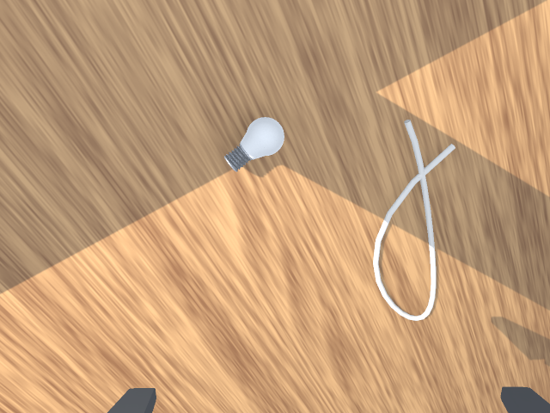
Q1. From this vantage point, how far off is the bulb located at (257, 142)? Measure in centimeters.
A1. About 29.5 cm.

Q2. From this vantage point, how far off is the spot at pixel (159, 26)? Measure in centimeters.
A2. About 27.3 cm.

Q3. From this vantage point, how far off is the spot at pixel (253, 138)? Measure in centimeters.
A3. About 29.6 cm.

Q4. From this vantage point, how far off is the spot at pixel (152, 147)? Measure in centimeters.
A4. About 30.4 cm.

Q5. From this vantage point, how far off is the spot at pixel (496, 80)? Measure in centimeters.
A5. About 34.2 cm.

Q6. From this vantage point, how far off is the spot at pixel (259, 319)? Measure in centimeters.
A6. About 39.0 cm.

